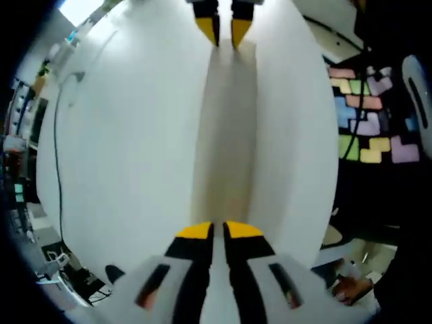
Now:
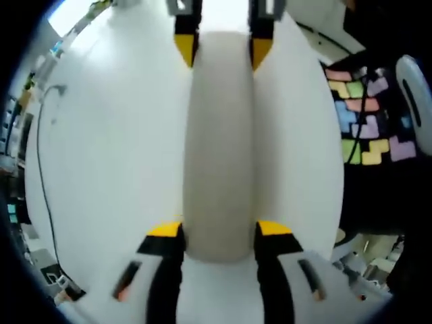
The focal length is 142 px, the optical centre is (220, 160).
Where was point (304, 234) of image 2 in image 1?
[290, 224]
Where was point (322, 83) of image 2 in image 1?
[325, 78]
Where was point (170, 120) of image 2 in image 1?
[175, 104]
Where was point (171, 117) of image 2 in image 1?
[176, 102]
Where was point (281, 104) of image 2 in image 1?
[277, 95]
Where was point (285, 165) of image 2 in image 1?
[274, 151]
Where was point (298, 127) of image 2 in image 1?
[292, 117]
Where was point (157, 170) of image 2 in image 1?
[160, 145]
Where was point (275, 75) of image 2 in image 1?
[275, 68]
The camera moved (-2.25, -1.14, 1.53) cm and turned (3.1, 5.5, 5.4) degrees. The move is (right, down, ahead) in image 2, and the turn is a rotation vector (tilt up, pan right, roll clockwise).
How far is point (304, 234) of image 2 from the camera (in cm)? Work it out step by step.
Same point in image 1: (290, 224)
Lens distortion: too large to triangulate
Depth ≈ 12.2 cm
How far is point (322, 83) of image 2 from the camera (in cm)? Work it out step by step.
Same point in image 1: (325, 78)
Lens distortion: too large to triangulate
Depth ≈ 14.7 cm
